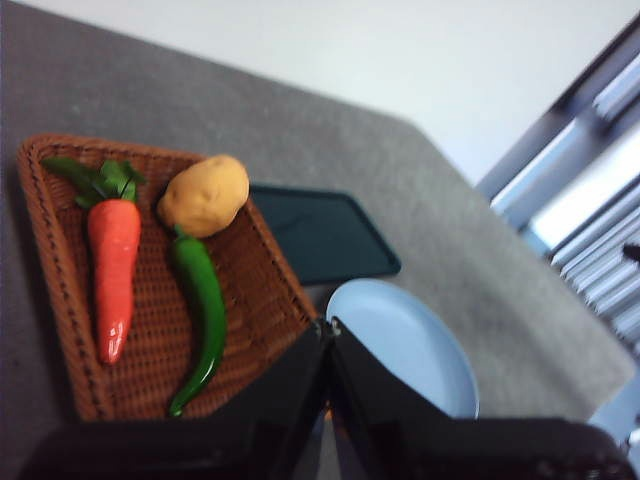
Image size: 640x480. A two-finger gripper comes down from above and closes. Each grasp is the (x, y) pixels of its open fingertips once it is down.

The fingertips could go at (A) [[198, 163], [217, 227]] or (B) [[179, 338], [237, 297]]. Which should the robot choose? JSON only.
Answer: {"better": "A", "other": "off_balance"}

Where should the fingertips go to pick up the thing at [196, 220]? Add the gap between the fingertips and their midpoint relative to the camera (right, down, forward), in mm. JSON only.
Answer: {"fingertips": [[144, 256], [222, 275]], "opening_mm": 72, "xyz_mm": [-130, 24, 416]}

